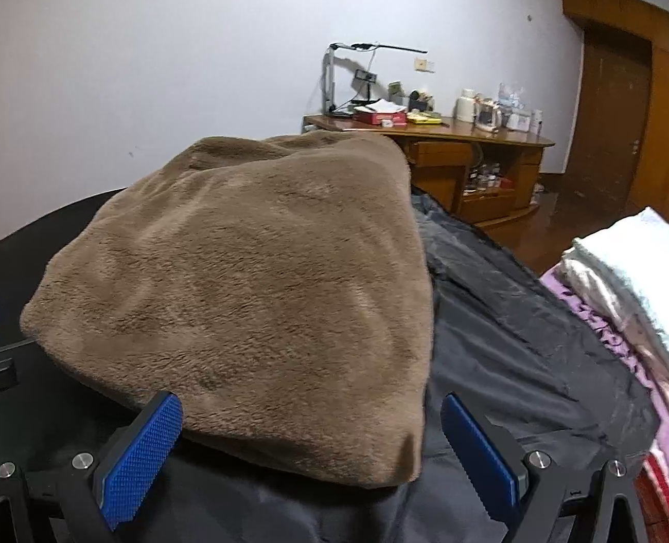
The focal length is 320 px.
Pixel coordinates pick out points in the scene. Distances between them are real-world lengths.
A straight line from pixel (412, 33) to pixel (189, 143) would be 5ft long.
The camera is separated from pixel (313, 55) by 5ft.
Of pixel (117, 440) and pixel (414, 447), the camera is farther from pixel (414, 447).
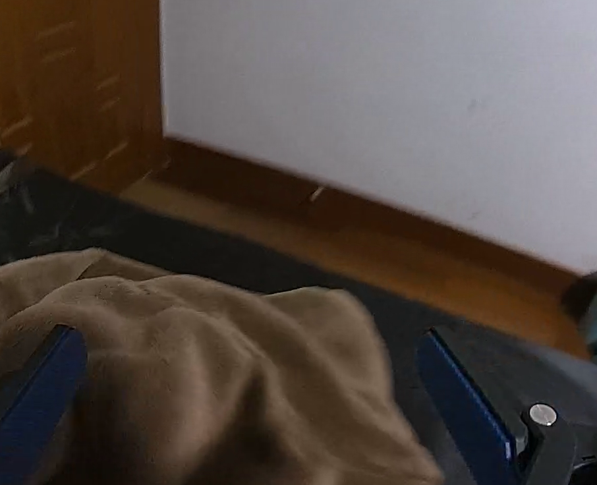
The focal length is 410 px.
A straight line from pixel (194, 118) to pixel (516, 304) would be 5ft long.
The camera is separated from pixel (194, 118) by 5ft.
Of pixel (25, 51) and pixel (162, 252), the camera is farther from pixel (25, 51).
